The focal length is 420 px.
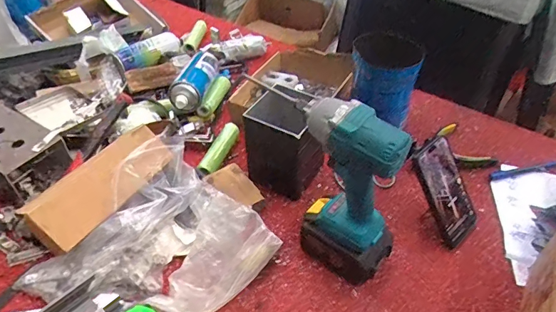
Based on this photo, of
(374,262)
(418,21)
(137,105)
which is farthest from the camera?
(418,21)

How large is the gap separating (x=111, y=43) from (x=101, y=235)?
41.4 centimetres

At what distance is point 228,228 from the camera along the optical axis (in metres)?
0.546

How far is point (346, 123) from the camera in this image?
0.449 meters

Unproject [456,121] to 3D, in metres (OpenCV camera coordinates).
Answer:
(0.291, -0.056, 0.686)

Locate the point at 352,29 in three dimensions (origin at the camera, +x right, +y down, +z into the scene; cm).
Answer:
(20.2, -34.3, 114.3)

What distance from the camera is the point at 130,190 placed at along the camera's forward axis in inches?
22.30

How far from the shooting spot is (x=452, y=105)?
68.0 centimetres

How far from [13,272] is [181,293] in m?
0.244

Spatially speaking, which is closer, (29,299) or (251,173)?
(29,299)

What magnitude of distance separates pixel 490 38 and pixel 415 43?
0.536ft

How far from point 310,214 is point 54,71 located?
576 millimetres

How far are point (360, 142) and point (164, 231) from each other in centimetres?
32.7

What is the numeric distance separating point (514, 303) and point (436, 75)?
0.774 m

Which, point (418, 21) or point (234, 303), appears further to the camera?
point (418, 21)

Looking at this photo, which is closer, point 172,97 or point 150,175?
point 150,175

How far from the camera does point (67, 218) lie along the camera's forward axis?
53.5 centimetres

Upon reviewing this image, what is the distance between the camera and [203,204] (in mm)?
617

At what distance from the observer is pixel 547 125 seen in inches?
36.55

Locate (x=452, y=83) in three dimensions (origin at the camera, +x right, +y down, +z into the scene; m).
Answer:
(0.475, -0.196, 1.144)

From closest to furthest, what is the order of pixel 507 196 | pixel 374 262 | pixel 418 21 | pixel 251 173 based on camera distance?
pixel 374 262, pixel 507 196, pixel 251 173, pixel 418 21

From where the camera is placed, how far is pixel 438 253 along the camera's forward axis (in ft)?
1.904

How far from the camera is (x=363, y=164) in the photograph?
455 millimetres
